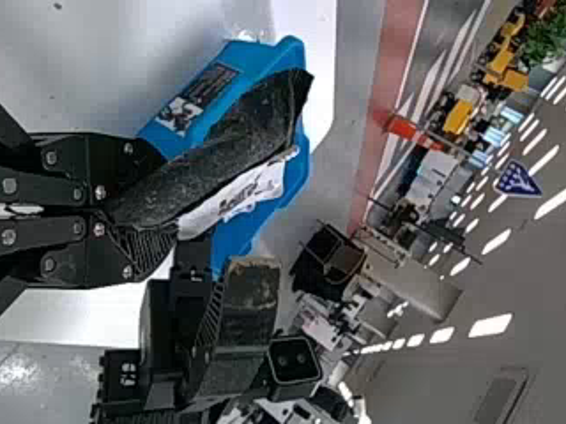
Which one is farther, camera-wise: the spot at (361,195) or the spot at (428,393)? the spot at (361,195)
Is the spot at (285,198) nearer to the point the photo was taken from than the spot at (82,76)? no
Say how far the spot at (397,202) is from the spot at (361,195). 3.24 m
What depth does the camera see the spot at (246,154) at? 0.15 m
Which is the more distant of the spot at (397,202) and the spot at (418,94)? the spot at (397,202)
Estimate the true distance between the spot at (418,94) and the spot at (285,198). 5.45 m
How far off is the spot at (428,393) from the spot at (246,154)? 6.00 m
